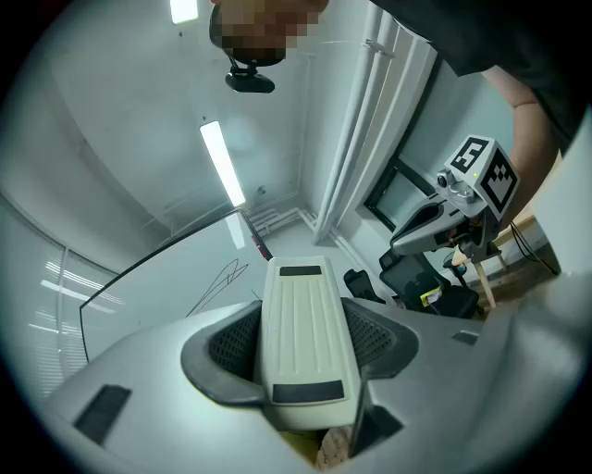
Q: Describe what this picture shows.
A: A gripper holds a ridged cream object that looks like an eraser, with a whiteboard behind it and a person with a second device on the right.
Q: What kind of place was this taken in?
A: An indoor room, like an office or lab
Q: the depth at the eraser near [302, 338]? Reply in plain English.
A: 8.1 centimeters, roughly.
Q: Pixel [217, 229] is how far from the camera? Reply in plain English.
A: 55.5 centimeters or so.
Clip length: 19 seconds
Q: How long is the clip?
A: 19 seconds
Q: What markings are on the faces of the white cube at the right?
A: The cube's faces have black-and-white square tag patterns.
